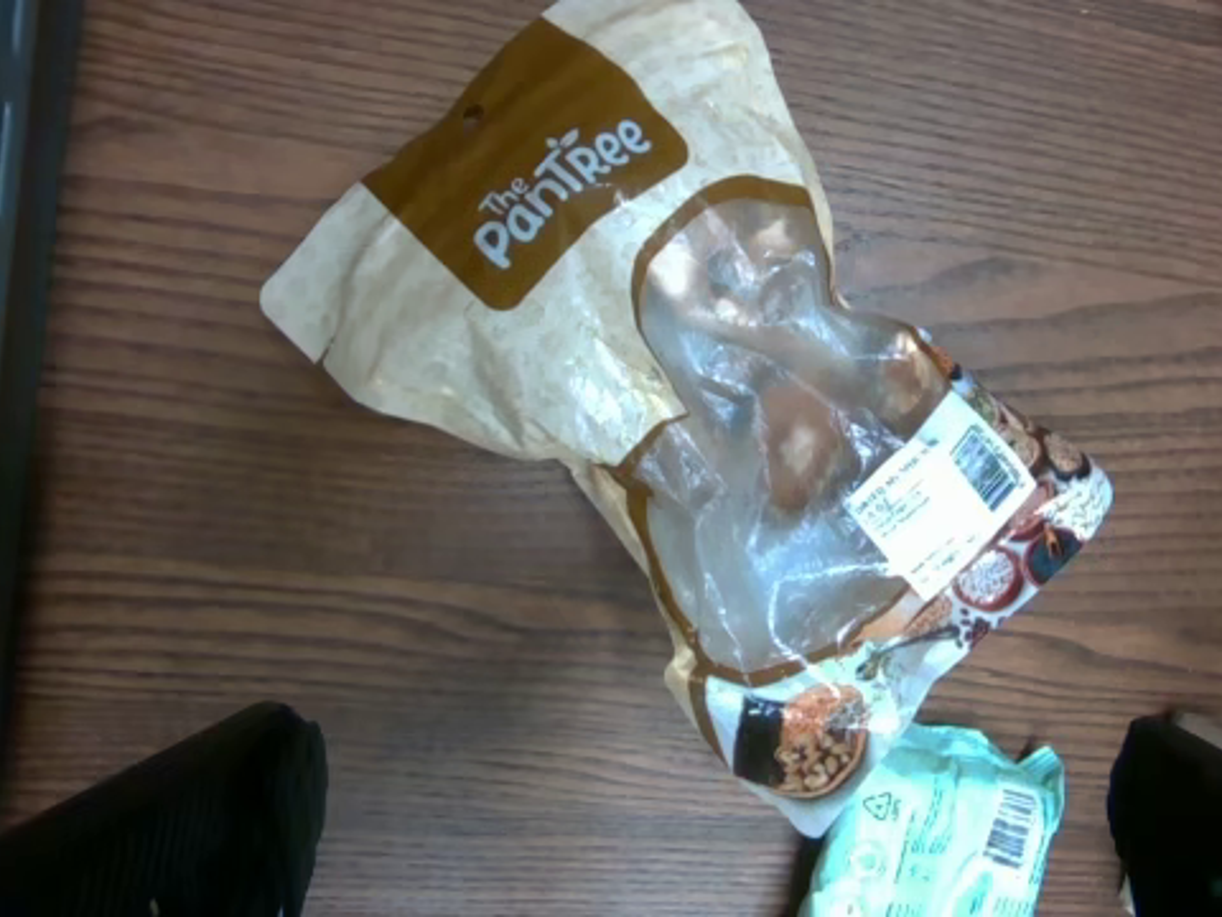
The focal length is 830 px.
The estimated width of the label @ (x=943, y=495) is 46 mm.
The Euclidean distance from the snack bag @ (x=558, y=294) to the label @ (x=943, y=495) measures 118 mm.
